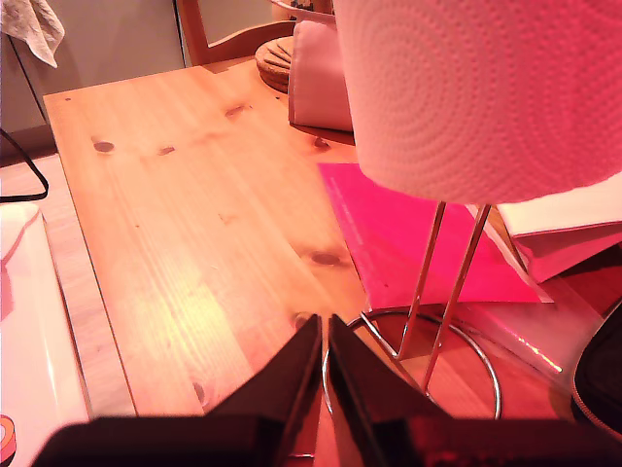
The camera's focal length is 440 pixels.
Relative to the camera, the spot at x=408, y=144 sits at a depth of 17.0cm.
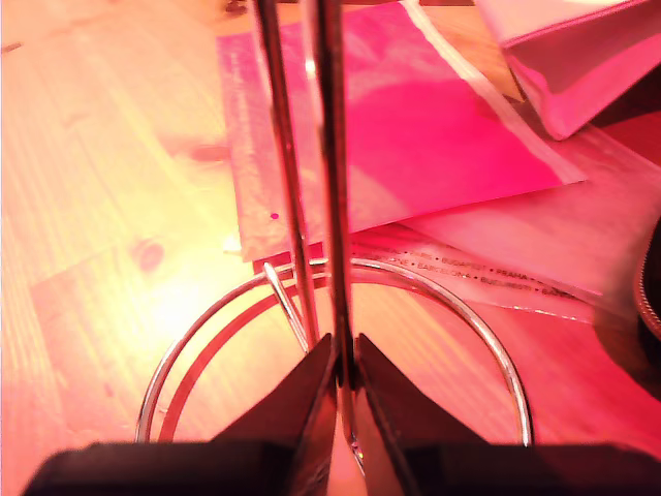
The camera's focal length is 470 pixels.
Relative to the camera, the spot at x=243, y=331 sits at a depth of 19.8cm.
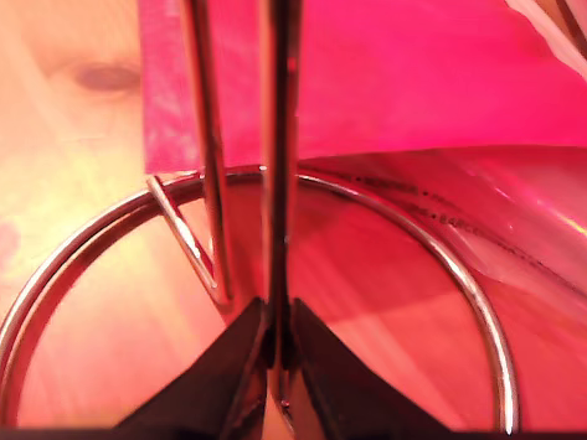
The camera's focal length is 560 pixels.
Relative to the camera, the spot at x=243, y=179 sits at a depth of 19.2cm.
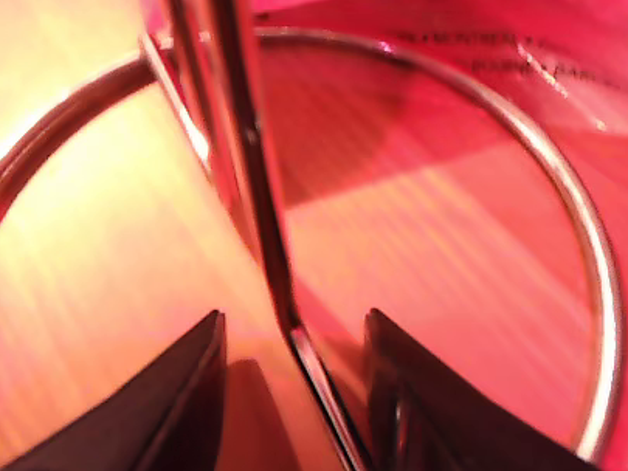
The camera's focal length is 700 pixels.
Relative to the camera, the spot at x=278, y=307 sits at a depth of 13.9cm.
